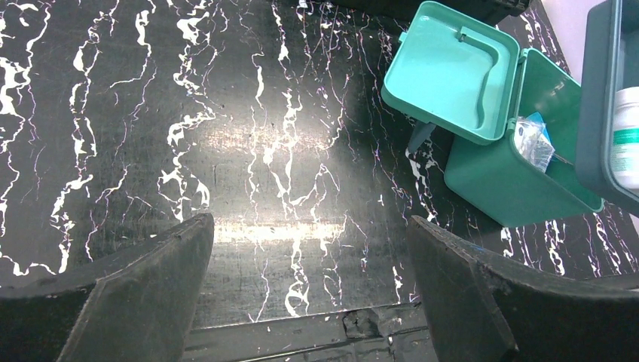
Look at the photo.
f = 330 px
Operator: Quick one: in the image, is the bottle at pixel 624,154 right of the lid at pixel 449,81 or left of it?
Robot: Right.
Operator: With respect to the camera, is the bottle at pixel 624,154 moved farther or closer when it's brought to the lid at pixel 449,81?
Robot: Farther.
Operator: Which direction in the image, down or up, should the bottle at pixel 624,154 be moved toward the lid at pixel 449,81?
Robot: Up.
